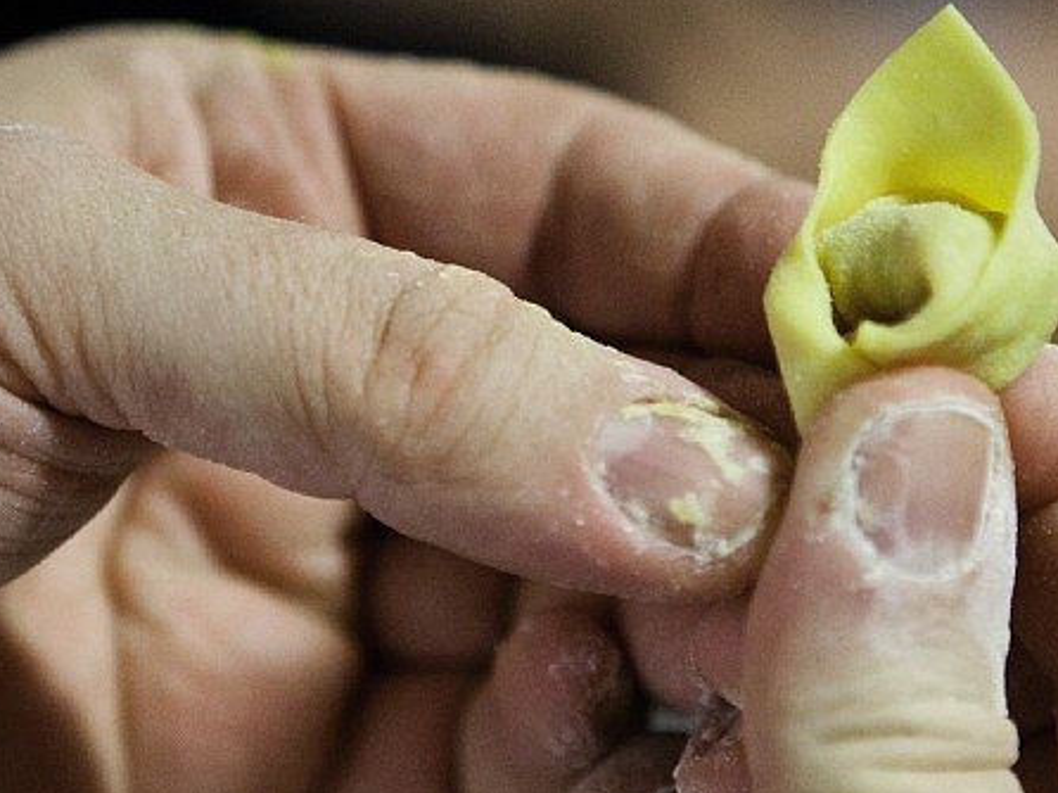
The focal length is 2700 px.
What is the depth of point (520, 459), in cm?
22.5
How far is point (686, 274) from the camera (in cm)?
28.2
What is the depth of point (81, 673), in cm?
30.3
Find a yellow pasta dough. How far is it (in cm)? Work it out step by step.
Location: (921, 231)
Endpoints: (807, 423), (978, 43)
Apparent span = √((978 - 807)² + (423 - 43)²) = 417 px
Real span ≈ 3.5 cm
Distance = focal length × real span / apparent span = 2700 × 3.5 / 417 = 22.7 cm
